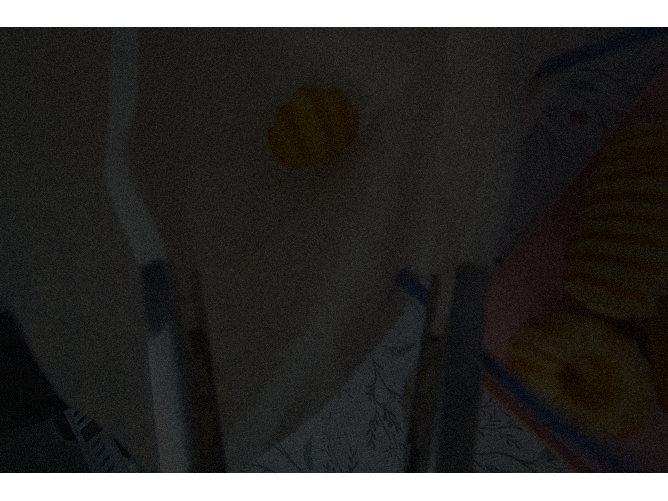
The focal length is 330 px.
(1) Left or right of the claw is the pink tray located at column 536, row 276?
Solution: Right.
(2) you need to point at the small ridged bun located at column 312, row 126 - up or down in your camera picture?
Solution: Up.
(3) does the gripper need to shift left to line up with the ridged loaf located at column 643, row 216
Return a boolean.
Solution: False
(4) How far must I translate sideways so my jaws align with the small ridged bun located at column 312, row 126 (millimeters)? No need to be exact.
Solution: Right 2 mm.
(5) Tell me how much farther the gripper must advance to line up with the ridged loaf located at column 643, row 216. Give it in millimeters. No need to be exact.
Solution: ~155 mm.
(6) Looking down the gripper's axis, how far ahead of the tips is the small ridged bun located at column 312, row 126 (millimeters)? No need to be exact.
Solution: ~199 mm.
